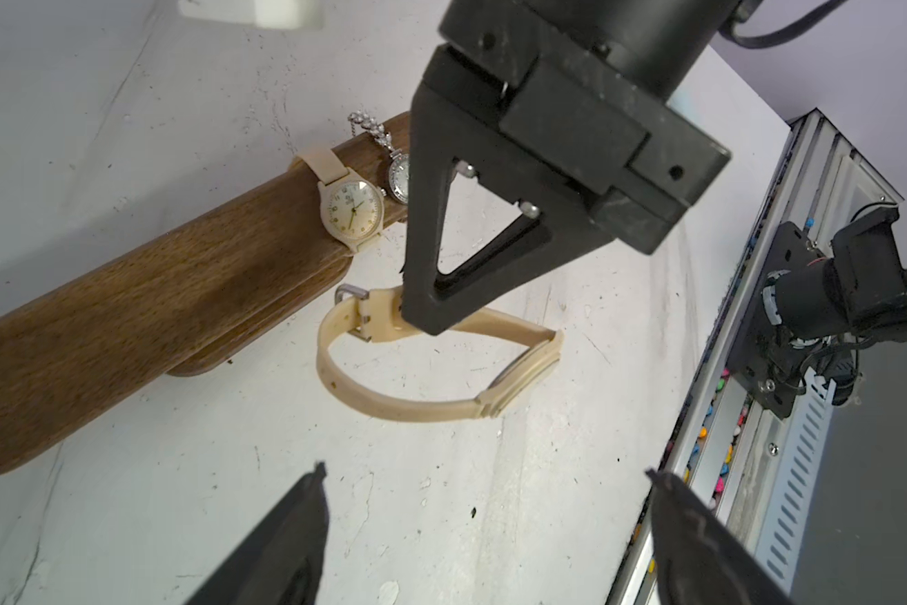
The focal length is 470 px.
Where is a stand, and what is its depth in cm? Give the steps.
Pixel: (95, 316)
Opposite edges: (84, 275), (142, 386)
Apparent size = sqrt((142 - 84)^2 + (386 - 275)^2) = 125 px
Physical size ≈ 4.8 cm
Depth = focal length * physical size / apparent size = 470 * 4.8 / 125 = 18.0 cm
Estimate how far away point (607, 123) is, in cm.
9.2
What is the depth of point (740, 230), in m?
0.491
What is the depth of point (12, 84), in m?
0.280
